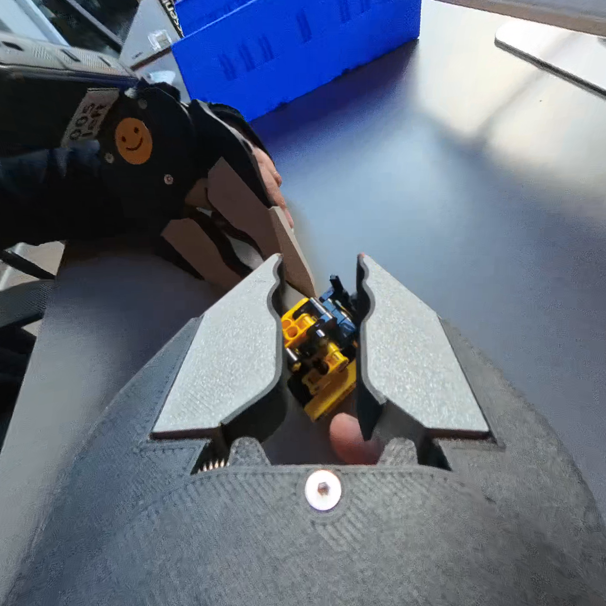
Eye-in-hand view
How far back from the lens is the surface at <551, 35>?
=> About 25.0 cm.
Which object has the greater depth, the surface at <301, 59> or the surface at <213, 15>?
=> The surface at <213, 15>.
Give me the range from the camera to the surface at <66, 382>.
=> About 25.7 cm.
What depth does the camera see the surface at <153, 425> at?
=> About 6.8 cm.
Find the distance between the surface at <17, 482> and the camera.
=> About 22.4 cm.
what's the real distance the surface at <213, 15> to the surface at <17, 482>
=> About 58.3 cm.
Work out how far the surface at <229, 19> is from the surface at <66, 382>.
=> About 36.4 cm.
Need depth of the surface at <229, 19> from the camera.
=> About 28.4 cm.
